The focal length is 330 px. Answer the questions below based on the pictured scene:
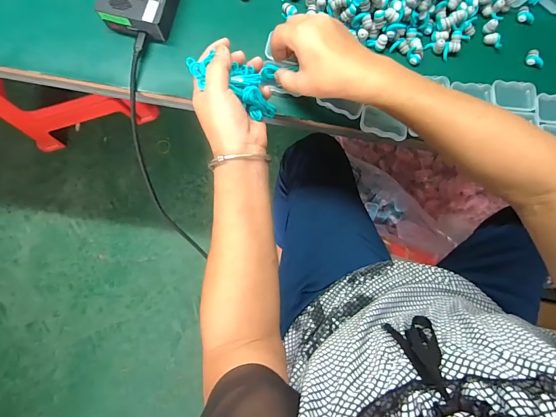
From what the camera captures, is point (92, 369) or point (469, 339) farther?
point (92, 369)

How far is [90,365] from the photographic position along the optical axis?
104.1cm

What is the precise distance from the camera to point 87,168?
110.4 centimetres

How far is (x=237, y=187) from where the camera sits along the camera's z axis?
0.317 meters

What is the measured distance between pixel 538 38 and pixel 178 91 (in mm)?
495

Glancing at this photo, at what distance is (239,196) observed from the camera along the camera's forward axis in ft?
1.044

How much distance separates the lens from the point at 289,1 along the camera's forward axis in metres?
0.397

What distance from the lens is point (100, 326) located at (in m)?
1.061

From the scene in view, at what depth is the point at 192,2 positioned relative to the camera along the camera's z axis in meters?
0.397

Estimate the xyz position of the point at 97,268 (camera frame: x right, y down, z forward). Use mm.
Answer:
(-557, 182, 1082)

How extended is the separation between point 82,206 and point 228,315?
0.962m

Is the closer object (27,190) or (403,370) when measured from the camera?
(403,370)

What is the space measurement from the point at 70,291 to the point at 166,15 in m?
0.976

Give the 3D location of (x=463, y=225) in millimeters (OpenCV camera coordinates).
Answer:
(592, 51, 1011)

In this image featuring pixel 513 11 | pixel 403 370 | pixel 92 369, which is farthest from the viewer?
pixel 92 369

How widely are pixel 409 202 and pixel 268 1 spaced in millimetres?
701

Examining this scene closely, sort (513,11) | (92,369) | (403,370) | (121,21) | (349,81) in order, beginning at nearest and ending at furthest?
(403,370) → (349,81) → (121,21) → (513,11) → (92,369)

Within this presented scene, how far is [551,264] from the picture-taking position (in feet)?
0.888

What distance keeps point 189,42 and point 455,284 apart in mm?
462

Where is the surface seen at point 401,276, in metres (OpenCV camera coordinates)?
(0.171, 0.092, 0.449)

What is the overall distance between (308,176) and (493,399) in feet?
1.437

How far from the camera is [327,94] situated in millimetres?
314

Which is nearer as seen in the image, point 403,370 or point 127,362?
point 403,370
